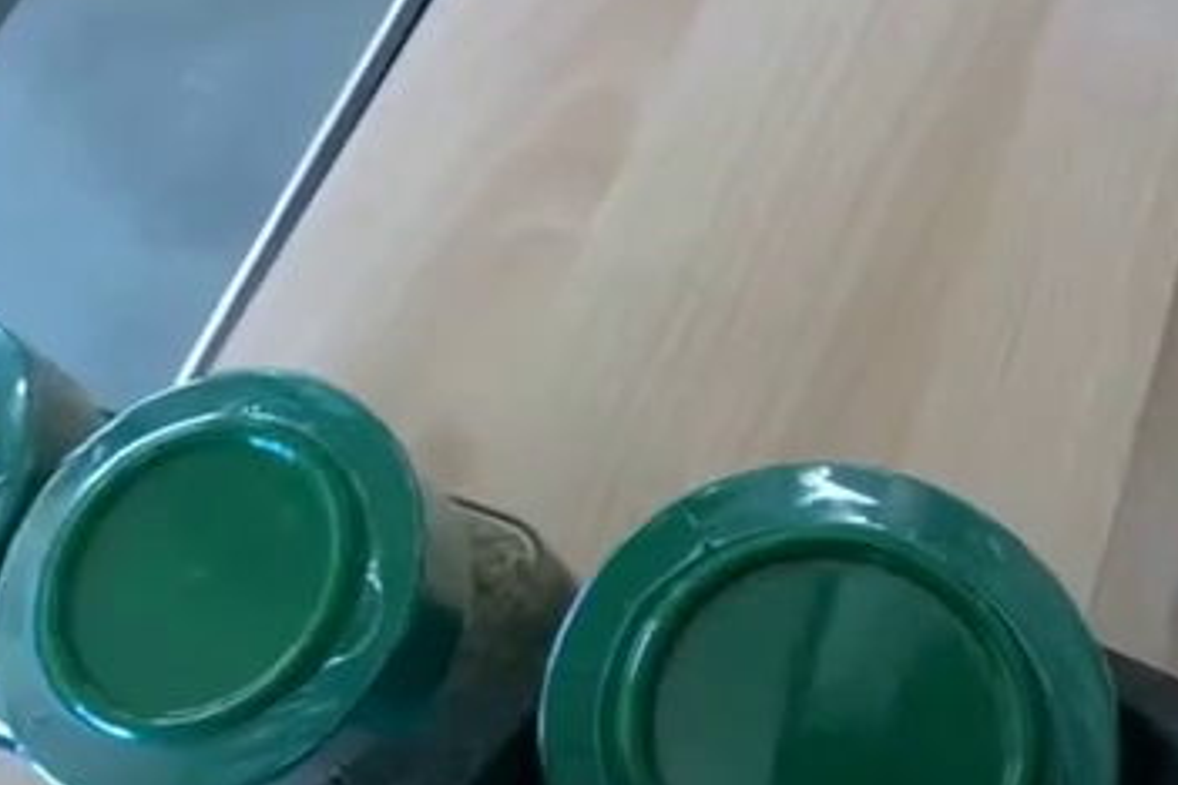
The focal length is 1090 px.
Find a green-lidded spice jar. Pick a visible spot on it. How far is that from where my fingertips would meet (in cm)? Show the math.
Where the fingertips would meet: at (813, 682), depth ≈ 11.0 cm
Green-lidded spice jar: at (833, 763), depth ≈ 8.3 cm
Ahead = object depth - fingertip depth = 8.3 - 11.0 = -2.7 cm
Right of the fingertips ≈ -0.1 cm
Down from the fingertips ≈ 0.2 cm
Distance = √(ahead² + right² + down²) = √((-2.7)² + (-0.1)² + 0.2²) = 2.7 cm
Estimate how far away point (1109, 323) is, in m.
0.218
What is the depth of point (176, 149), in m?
1.541
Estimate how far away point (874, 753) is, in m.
0.083
